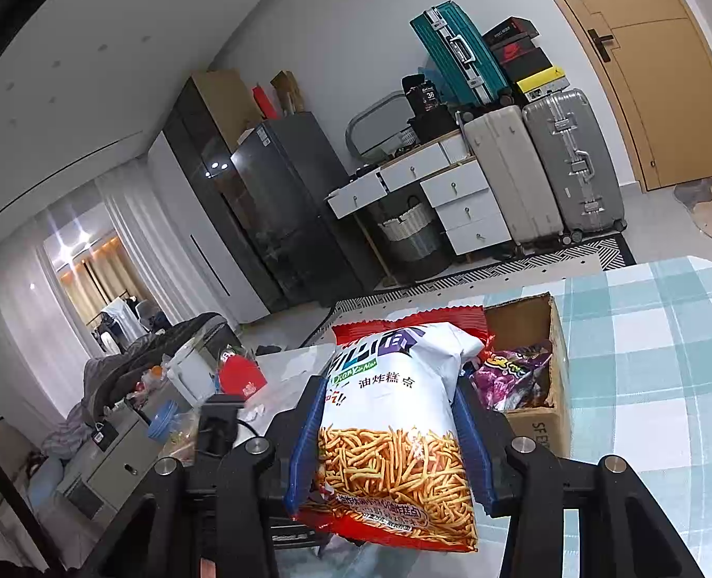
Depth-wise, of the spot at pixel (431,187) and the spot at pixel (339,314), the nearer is the spot at pixel (431,187).
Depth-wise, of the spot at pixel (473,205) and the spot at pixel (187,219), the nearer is the spot at pixel (473,205).
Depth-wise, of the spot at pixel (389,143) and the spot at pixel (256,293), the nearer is the spot at pixel (389,143).
